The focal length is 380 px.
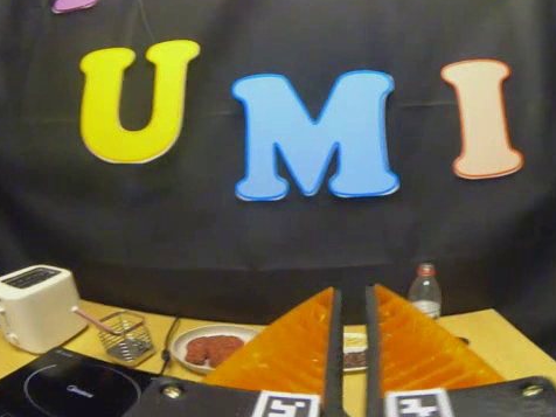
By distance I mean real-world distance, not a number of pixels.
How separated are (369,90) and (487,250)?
1.618 ft

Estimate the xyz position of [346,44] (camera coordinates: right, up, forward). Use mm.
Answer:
(145, 412, 754)

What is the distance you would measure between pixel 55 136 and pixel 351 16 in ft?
2.75

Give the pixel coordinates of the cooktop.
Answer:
(61, 398)

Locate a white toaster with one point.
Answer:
(32,305)

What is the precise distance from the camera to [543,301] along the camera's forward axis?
735 millimetres

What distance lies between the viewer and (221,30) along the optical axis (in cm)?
80.3

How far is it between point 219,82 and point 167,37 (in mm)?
207

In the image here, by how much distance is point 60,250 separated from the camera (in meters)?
0.92

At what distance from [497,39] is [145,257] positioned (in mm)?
1044

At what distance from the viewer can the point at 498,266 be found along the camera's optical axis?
0.76m

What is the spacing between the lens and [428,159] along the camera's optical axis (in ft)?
2.47

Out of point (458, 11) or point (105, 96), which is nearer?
point (458, 11)

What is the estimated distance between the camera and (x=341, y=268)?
0.82m

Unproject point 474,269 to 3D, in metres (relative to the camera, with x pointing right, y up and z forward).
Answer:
(0.436, -0.176, 0.769)

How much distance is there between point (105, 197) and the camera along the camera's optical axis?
34.85 inches

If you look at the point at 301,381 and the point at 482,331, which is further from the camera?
the point at 482,331

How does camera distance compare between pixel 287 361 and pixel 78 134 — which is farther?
pixel 78 134

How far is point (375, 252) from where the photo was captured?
80.3 centimetres
